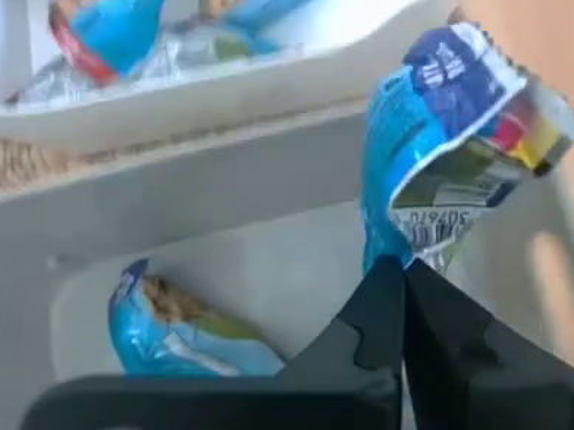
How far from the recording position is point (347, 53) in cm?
12.9

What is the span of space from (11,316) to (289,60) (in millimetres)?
153

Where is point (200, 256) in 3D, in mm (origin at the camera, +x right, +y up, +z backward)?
(-36, -17, -207)

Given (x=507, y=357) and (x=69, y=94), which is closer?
(x=507, y=357)

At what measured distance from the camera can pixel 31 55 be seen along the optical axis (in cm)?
24.0

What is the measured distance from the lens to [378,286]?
8.8 centimetres

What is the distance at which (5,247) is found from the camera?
0.18 m

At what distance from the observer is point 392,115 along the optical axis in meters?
0.09

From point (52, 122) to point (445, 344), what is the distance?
13.7 cm

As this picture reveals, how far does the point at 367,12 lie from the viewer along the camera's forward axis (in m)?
0.20

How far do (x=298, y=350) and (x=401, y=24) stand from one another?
0.13 m

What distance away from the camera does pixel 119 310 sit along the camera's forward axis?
0.590ft

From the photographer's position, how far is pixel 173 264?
0.685 ft

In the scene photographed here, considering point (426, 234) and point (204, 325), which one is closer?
point (426, 234)

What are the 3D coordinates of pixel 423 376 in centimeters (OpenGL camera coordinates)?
(2.5, -2.9, -8.3)

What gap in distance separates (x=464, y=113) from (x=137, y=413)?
0.07 metres

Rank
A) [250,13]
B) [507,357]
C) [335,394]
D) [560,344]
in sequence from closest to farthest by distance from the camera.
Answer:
[335,394]
[507,357]
[560,344]
[250,13]

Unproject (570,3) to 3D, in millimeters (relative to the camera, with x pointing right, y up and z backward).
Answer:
(129, 97, -197)

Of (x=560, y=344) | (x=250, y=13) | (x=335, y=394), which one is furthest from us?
(x=250, y=13)

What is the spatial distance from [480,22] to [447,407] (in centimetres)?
19.0

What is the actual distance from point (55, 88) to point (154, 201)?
66 millimetres

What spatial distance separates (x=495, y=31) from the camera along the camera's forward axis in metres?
0.20

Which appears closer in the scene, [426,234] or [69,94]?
[426,234]
